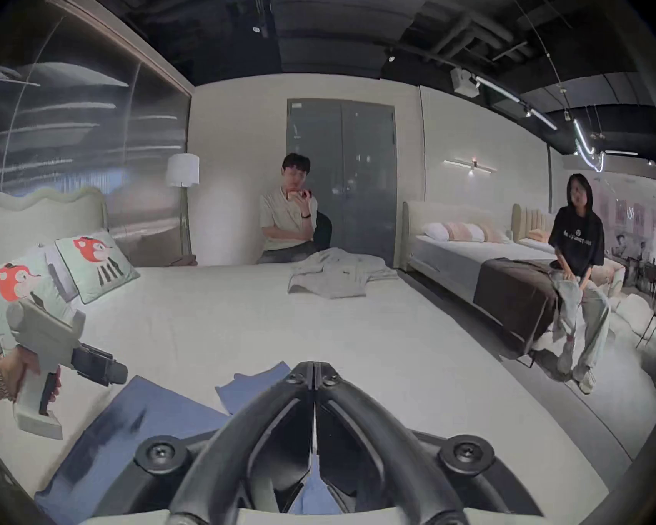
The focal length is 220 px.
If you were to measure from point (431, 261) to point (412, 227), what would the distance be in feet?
2.038

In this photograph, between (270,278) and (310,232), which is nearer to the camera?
(270,278)

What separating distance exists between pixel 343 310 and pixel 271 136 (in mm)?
2591

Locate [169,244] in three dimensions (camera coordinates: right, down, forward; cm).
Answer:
(-179.7, -21.5, 205.3)

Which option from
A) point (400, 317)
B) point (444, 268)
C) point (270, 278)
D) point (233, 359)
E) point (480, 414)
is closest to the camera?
point (480, 414)

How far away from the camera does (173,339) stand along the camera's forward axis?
46.4 centimetres

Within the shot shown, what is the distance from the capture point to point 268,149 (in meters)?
2.461

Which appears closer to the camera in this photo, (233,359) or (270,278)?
(233,359)

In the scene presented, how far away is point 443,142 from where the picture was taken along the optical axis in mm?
2644

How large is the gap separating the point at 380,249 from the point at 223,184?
2.267 metres

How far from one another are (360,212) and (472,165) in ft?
6.719

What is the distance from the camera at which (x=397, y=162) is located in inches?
105.55

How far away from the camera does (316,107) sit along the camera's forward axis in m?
2.393

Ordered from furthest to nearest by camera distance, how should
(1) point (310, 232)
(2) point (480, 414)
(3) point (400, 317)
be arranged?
1. (1) point (310, 232)
2. (3) point (400, 317)
3. (2) point (480, 414)

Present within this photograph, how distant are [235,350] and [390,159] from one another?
9.572ft

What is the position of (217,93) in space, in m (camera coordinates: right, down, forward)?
(-1.491, -2.346, 2.162)

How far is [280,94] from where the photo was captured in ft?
7.515

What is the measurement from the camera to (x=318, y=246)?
5.453ft

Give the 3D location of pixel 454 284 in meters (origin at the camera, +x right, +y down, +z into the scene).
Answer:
(1.150, 0.194, 1.769)

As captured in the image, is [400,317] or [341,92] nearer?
[400,317]

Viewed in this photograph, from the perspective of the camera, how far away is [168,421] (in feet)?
0.748

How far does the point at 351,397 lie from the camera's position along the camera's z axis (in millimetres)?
76

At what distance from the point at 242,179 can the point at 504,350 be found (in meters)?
3.152
